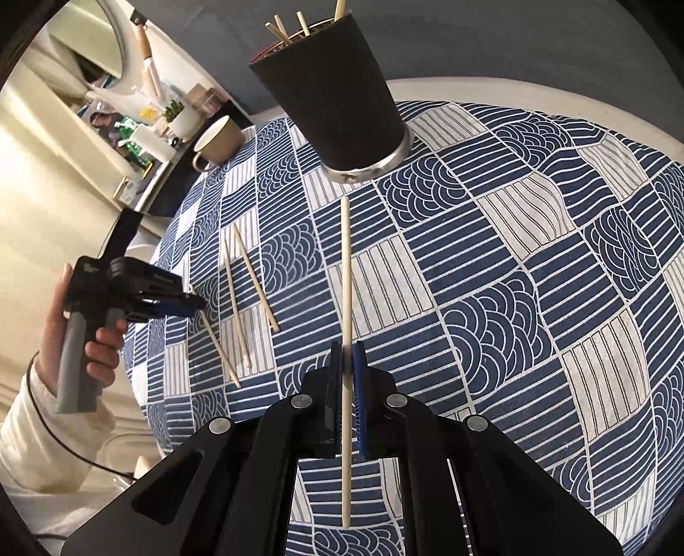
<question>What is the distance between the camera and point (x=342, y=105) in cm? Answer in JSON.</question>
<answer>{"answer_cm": 19.1}</answer>
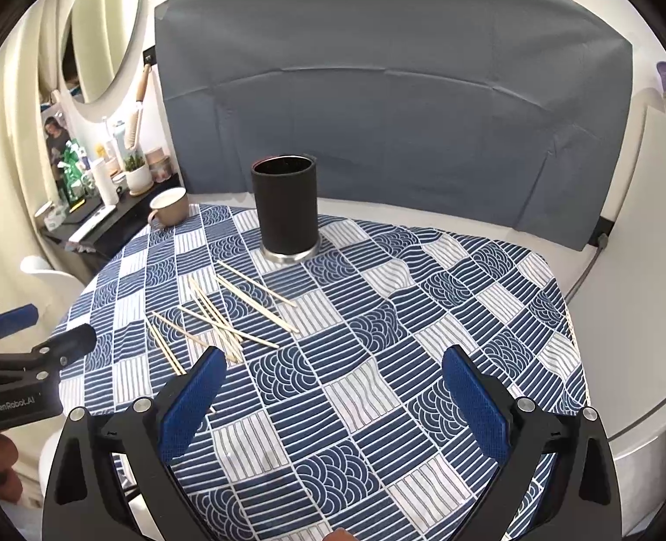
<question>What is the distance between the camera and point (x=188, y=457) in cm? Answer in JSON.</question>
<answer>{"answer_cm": 22.2}</answer>
